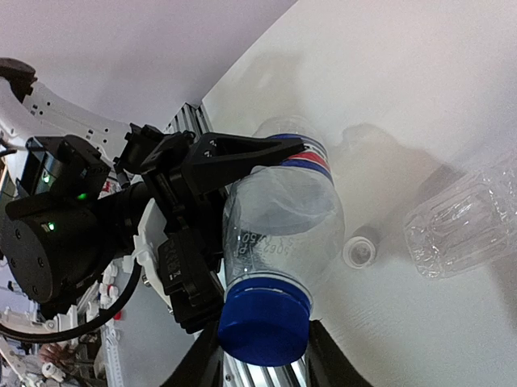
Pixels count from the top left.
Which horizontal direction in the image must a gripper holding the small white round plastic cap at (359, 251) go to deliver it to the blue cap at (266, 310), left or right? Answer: left
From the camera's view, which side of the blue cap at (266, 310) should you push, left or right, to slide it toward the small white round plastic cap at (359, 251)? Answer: left
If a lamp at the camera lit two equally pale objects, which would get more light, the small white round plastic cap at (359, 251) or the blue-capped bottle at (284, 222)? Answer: the blue-capped bottle
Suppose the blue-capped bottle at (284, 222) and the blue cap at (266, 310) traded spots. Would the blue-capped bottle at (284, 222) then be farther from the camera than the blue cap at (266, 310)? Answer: no
